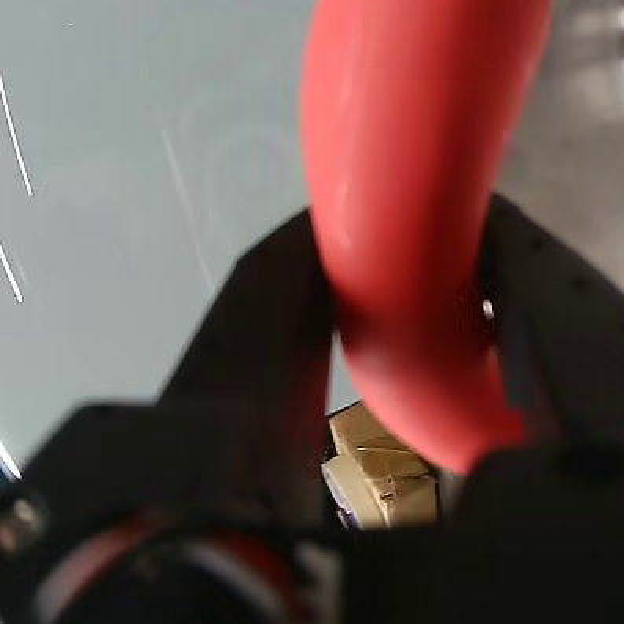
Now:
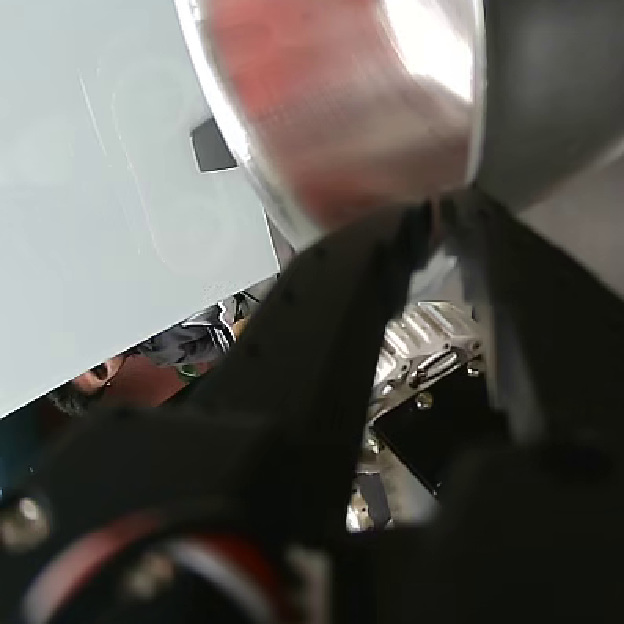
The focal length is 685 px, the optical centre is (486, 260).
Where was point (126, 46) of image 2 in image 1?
[286, 134]
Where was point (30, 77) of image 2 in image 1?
[169, 162]
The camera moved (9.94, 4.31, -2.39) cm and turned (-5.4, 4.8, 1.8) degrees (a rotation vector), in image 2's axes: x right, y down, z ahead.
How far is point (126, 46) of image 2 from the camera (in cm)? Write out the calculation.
Same point in image 1: (286, 134)
Lens distortion: too large to triangulate
Estimated depth ≈ 42.1 cm
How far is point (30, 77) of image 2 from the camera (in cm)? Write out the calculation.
Same point in image 1: (169, 162)
Lens distortion: too large to triangulate
Estimated depth ≈ 37.5 cm
